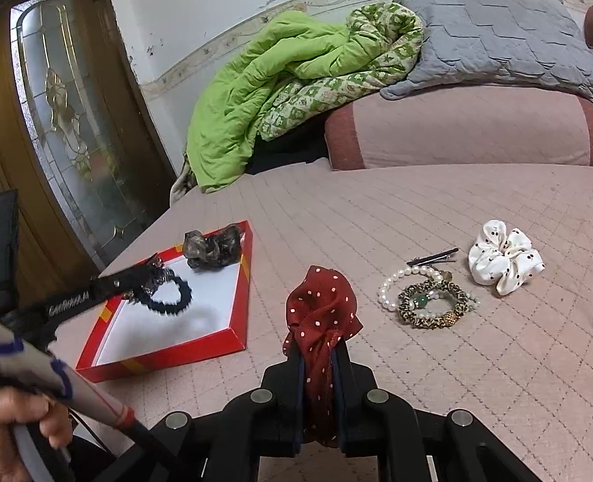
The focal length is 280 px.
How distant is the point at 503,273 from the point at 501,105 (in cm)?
50.8

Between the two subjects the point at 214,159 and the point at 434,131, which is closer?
the point at 434,131

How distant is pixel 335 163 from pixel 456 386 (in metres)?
0.63

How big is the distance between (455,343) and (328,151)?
63.6 centimetres

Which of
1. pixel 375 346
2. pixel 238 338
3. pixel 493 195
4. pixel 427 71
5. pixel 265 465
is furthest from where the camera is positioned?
pixel 427 71

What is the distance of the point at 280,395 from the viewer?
7.4 cm

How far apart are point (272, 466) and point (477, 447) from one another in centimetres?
16.6

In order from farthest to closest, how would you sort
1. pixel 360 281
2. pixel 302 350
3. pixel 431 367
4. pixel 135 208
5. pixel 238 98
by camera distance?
pixel 135 208
pixel 238 98
pixel 360 281
pixel 431 367
pixel 302 350

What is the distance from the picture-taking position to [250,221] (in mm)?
540

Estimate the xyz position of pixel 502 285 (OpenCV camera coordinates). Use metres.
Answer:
(0.194, 0.037, 0.205)

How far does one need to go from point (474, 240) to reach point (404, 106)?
416mm

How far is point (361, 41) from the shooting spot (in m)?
0.53

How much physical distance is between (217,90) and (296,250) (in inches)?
27.78

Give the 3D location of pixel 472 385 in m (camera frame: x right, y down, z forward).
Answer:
(0.130, 0.103, 0.152)

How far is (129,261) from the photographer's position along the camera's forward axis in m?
0.59

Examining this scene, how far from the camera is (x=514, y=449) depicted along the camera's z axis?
95 millimetres

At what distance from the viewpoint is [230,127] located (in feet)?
2.43

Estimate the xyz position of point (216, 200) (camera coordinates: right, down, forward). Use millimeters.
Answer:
(-216, -111, 717)

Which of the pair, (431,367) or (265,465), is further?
(431,367)

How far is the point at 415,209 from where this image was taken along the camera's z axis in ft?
1.30

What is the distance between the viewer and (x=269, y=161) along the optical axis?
2.546ft

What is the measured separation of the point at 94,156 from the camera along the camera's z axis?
0.89 m

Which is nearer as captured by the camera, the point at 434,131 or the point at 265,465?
the point at 265,465
